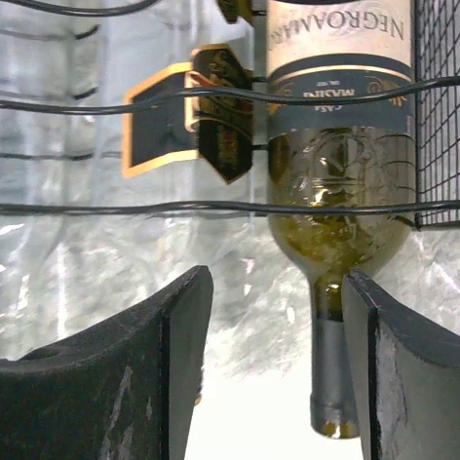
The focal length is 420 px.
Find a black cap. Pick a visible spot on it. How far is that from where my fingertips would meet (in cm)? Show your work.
Where the fingertips would meet: pixel (276, 278), depth ≈ 14.9 cm
Black cap: pixel (332, 392), depth ≈ 20.4 cm
Forward = object depth - fingertip depth = 20.4 - 14.9 = 5.5 cm
Right of the fingertips ≈ 2.5 cm
Down from the fingertips ≈ 6.2 cm
Total distance = √(forward² + right² + down²) = √(5.5² + 2.5² + 6.2²) = 8.7 cm
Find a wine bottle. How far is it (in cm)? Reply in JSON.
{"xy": [341, 146], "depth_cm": 18.9}
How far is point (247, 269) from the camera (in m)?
0.270
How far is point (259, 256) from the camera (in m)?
0.269
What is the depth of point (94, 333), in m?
0.088
